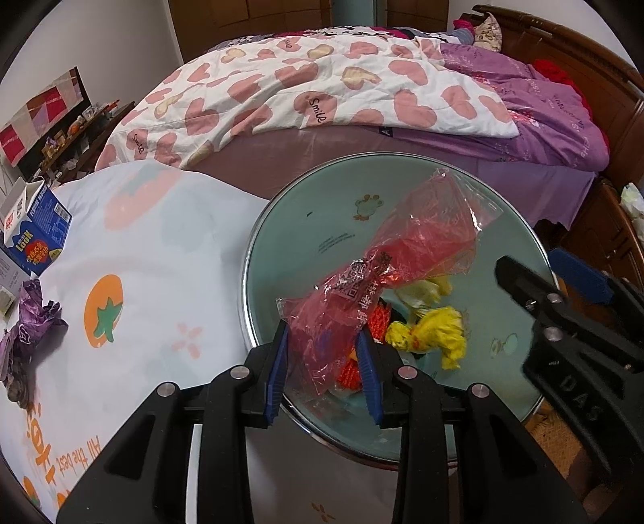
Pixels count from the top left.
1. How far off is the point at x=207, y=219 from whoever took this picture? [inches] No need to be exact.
6
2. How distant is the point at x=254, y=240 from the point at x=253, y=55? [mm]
966
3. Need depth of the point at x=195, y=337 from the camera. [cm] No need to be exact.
11
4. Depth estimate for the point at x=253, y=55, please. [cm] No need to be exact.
67
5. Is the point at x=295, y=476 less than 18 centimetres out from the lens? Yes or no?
Yes.
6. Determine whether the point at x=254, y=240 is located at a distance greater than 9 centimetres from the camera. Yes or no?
Yes.
